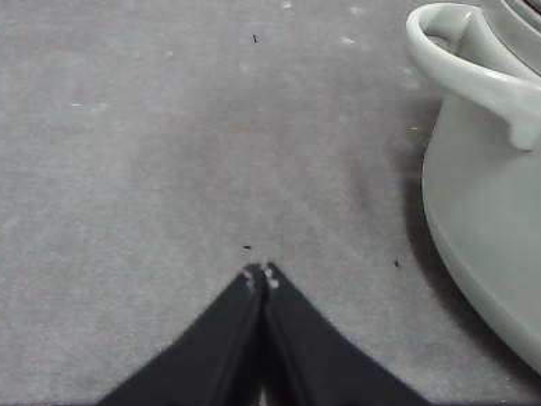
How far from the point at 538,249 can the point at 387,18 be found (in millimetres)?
382

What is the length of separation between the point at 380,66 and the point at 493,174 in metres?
0.263

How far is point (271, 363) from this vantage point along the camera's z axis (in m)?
0.108

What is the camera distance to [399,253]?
31.6 cm

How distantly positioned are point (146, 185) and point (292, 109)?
12.5 cm

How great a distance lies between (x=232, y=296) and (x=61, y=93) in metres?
0.330

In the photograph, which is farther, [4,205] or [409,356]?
[4,205]

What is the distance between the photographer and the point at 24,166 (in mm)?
343

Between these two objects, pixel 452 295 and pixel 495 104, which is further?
pixel 452 295

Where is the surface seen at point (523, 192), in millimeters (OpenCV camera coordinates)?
(89, -4, 225)

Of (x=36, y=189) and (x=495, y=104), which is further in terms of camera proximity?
(x=36, y=189)

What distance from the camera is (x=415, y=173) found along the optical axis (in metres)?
0.372

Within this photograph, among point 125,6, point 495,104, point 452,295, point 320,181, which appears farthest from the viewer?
point 125,6

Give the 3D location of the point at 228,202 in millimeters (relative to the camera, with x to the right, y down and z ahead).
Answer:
(-22, 0, 335)

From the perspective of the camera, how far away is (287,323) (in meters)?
0.103

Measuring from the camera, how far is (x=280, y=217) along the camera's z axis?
33.0cm

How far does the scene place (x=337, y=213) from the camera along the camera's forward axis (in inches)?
13.23

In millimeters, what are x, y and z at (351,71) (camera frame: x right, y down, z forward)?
(61, -99, 469)

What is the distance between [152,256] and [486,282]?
14.8 centimetres

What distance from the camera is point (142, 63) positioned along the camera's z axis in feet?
1.472

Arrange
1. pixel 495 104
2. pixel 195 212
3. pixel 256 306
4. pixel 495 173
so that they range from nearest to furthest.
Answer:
pixel 256 306 < pixel 495 104 < pixel 495 173 < pixel 195 212

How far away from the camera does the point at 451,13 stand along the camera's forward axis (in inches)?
10.02

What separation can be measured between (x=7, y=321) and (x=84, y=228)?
0.201 ft
